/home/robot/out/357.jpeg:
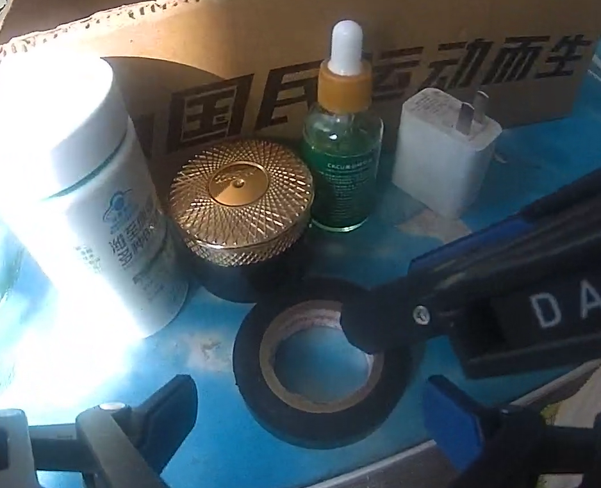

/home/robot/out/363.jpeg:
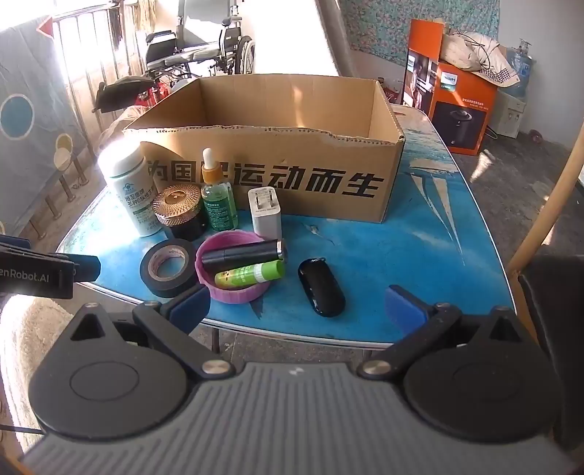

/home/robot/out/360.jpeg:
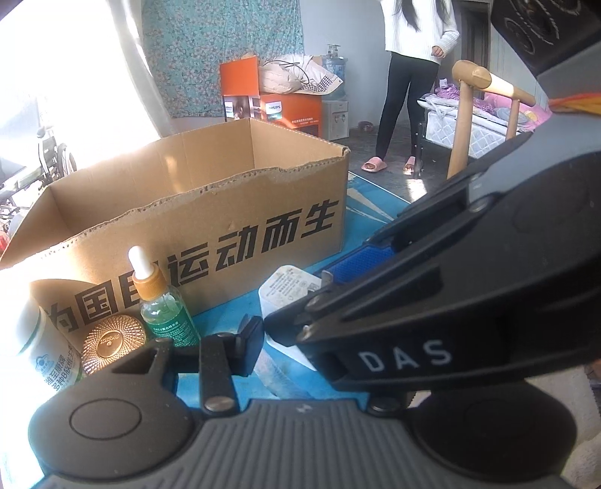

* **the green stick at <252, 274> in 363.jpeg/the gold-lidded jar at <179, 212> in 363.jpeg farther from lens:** The gold-lidded jar
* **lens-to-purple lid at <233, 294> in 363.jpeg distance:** 23 cm
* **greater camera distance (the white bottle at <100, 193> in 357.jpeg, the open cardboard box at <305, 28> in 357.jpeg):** The open cardboard box
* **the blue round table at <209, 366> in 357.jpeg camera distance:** 19 cm
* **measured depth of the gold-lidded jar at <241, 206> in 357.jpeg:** 18 cm
